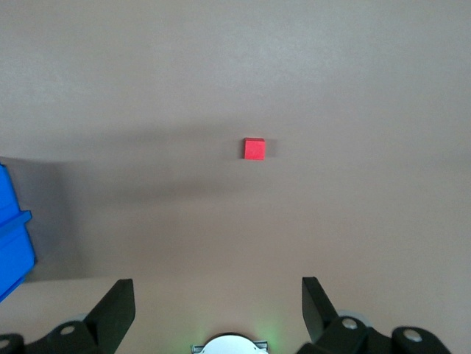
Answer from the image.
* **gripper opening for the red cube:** 37 millimeters
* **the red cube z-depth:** 515 millimeters
